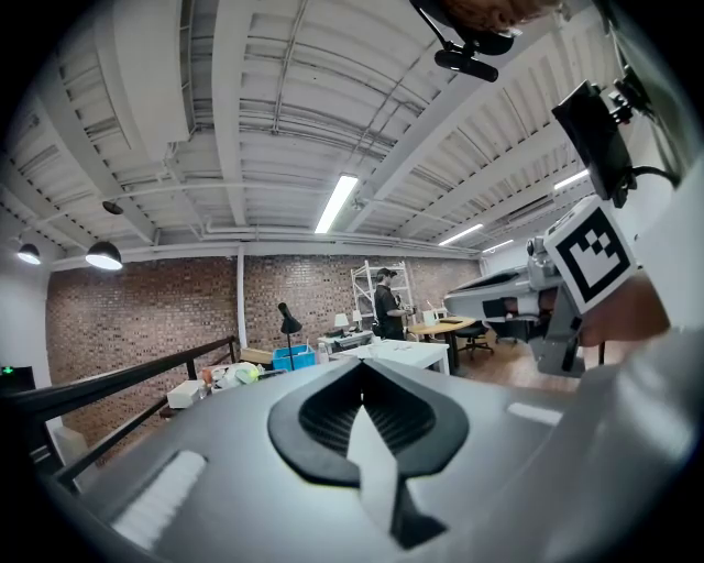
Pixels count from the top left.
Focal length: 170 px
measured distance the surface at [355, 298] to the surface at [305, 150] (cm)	266
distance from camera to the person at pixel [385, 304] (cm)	214
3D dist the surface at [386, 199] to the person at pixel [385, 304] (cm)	194
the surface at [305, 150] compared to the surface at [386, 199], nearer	surface at [305, 150]
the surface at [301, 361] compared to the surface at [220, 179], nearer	surface at [301, 361]
